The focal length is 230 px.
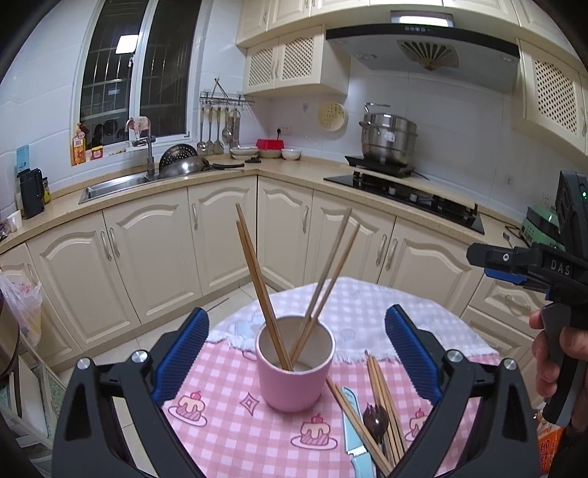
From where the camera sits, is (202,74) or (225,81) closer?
(202,74)

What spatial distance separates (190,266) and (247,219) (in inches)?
17.18

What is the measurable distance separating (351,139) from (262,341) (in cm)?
148.5

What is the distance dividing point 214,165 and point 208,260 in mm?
540

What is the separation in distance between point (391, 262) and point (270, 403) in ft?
2.551

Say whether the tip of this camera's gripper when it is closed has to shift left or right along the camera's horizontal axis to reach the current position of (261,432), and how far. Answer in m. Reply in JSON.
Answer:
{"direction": "left", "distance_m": 0.041}

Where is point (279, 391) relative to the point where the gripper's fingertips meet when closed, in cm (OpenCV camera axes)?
(-1.8, 11.9, 7.4)

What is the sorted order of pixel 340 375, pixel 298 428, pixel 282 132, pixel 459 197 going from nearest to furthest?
pixel 298 428 → pixel 340 375 → pixel 459 197 → pixel 282 132

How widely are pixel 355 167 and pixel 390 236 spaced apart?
377mm

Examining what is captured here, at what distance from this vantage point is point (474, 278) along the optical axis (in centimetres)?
63.5

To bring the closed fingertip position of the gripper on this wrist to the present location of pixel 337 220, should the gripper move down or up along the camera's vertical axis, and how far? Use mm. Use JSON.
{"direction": "up", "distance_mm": 148}

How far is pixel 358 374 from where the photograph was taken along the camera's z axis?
287 mm

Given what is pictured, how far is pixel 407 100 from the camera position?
103.5 cm

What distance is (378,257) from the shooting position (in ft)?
2.969

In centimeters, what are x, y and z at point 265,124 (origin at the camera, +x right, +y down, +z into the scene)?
(-27.0, -107.2, 177.3)

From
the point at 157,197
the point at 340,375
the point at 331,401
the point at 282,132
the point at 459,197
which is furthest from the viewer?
the point at 282,132

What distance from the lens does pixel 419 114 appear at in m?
1.022

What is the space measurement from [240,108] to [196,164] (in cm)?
80.1

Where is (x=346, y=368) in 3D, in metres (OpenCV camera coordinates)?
(0.075, 0.183, 0.297)

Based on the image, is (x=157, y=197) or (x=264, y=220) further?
(x=264, y=220)

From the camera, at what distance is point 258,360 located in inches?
7.88

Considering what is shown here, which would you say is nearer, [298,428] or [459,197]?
[298,428]

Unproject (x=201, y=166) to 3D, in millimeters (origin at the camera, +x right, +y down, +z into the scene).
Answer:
(-513, -433, 1100)

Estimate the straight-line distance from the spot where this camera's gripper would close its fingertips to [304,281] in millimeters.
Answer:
1165

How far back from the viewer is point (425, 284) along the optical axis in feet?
2.585

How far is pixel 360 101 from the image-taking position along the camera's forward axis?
122.9 cm

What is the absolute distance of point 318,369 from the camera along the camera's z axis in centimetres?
18.7
